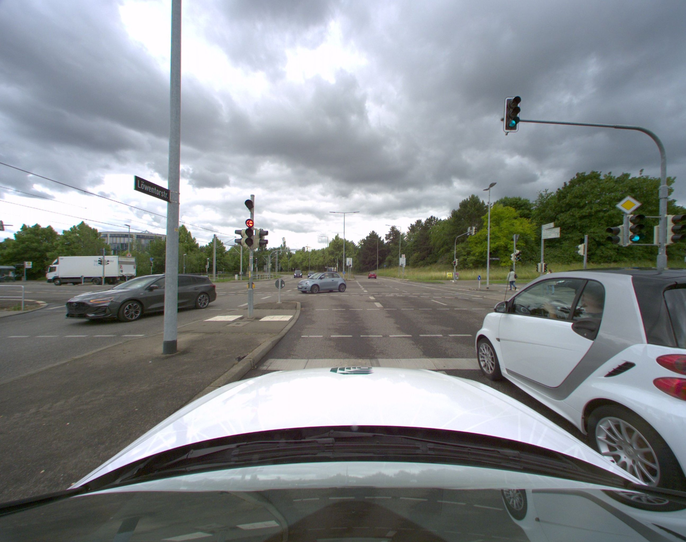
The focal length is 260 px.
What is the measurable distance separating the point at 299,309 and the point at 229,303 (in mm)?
4550

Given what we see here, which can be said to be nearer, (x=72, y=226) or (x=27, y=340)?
(x=27, y=340)

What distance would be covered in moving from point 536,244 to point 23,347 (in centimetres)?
5632

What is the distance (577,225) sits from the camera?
43.4 metres

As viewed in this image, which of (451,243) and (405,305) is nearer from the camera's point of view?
(405,305)

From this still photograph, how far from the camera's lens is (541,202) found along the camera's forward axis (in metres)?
52.3

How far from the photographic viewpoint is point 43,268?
53712 millimetres

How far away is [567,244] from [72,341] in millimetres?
56789

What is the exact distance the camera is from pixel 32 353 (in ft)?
16.1

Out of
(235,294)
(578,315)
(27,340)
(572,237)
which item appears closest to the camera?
(578,315)

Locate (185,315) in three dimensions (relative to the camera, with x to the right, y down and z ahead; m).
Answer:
(-5.68, 1.60, 8.96)

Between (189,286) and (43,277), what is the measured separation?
239ft

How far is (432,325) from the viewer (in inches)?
277

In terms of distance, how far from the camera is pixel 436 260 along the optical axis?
67292 mm

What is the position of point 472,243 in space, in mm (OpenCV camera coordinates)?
(24194, -5022, 49748)

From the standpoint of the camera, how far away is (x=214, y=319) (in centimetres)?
806

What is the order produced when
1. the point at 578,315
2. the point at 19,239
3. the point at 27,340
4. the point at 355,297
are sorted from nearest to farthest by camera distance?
the point at 578,315 < the point at 27,340 < the point at 355,297 < the point at 19,239

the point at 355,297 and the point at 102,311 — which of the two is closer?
the point at 102,311

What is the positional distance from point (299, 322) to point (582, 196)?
187 feet

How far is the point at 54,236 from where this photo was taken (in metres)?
56.0

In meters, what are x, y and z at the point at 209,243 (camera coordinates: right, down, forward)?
(-37.47, -7.07, 69.45)

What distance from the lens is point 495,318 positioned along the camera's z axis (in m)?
3.42

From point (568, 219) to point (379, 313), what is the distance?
51.6m
